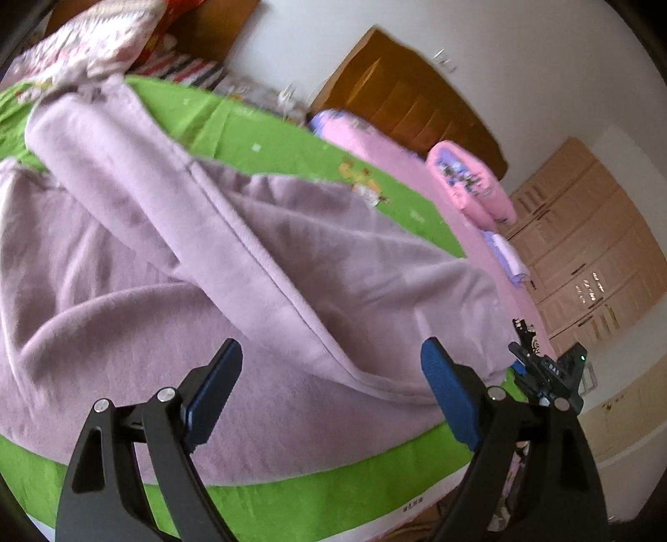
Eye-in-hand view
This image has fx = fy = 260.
Calculate the distance from pixel (111, 264) to the pink pillow located at (471, 184). [centimetres] Leave out the unit. 159.6
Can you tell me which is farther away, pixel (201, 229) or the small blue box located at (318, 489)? No small blue box visible
Point to a wooden headboard. (409, 96)
